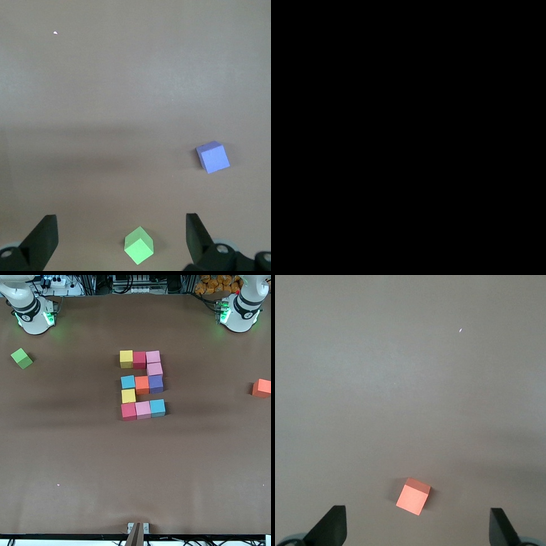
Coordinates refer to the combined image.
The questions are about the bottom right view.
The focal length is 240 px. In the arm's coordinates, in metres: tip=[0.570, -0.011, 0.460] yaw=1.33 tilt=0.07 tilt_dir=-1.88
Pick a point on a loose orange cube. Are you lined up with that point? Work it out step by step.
Loose orange cube: pixel (413, 496)
Going straight down, the gripper lands at: (443, 437)
Gap right in the image ≈ -0.071 m
Gap up in the image ≈ -0.137 m
Image right, in the arm's axes = (cos(yaw), sin(yaw)) = (cos(1.33), sin(1.33)) = (0.238, 0.971)
Image up, in the arm's axes = (-sin(yaw), cos(yaw)) = (-0.971, 0.238)
Move = gap right × image right + gap up × image up = -0.071 × (0.238, 0.971) + (-0.137) × (-0.971, 0.238) = (0.116, -0.102) m
Target = tip + move = (0.570, -0.011) + (0.116, -0.102) = (0.686, -0.113) m
Length of the move = √(0.116² + (-0.102)²) = 0.154 m
Lined up (within 0.02 m)? 0.154 ≥ 0.02, so no
